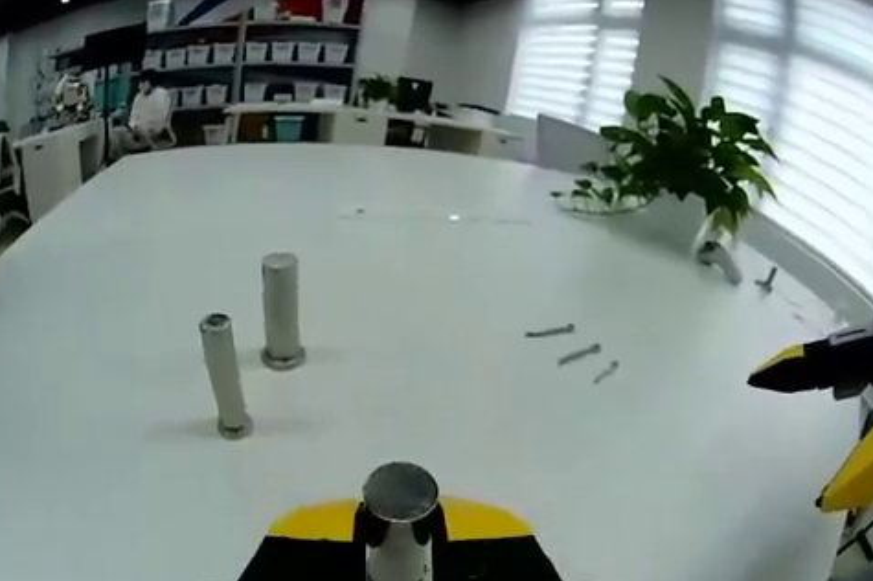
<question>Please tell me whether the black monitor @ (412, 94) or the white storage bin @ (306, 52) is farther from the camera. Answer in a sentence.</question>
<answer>Of the two, the black monitor @ (412, 94) and the white storage bin @ (306, 52), the farther is the white storage bin.</answer>
